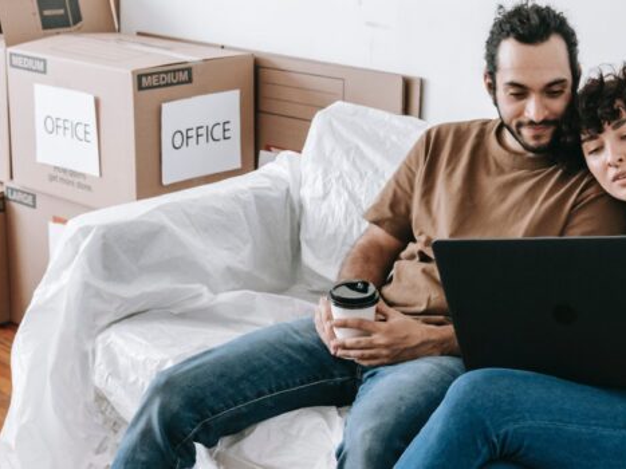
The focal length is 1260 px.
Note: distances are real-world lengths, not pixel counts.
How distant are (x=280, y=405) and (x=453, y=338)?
0.27m

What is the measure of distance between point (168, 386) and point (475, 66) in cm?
100

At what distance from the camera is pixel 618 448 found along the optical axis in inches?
56.9

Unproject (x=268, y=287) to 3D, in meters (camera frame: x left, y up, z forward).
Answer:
(0.08, -0.10, 2.36)

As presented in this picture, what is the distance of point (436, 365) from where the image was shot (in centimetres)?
175

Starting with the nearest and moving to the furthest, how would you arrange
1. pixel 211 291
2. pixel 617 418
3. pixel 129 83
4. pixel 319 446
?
pixel 617 418
pixel 319 446
pixel 211 291
pixel 129 83

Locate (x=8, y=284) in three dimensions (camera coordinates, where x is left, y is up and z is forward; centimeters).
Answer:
(76, -12, 316)

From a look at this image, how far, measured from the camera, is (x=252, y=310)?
7.27ft

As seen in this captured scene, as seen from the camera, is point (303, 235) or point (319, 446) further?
point (303, 235)

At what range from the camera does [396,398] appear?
1665mm

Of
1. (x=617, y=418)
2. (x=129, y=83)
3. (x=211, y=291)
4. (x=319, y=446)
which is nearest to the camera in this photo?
(x=617, y=418)

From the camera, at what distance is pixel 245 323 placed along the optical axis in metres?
2.19

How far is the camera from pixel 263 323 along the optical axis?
2.18 m

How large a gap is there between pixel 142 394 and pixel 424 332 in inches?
18.5

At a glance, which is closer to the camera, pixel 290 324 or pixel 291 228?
pixel 290 324

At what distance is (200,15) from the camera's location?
3.07m

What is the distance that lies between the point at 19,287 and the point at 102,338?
3.52ft

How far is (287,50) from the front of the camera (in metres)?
2.88

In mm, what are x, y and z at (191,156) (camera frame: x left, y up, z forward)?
(272, 175, 2824)

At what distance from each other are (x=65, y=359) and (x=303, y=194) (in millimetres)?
557

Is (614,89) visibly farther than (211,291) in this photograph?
No

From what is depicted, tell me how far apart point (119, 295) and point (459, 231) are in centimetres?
60

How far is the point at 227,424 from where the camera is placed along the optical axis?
1.81m
